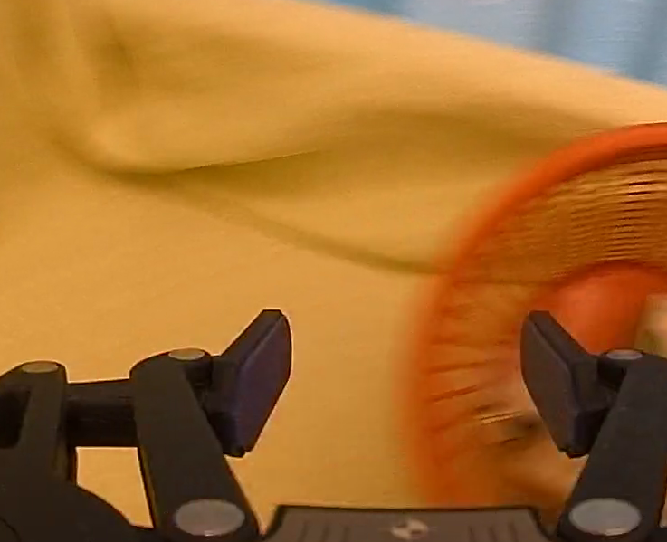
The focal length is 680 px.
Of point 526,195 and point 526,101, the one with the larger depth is point 526,101.
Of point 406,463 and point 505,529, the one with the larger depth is point 406,463.
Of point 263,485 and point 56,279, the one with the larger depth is point 56,279.
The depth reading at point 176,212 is 516 mm.
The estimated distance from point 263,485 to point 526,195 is 216 mm.
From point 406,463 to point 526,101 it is 234 mm.
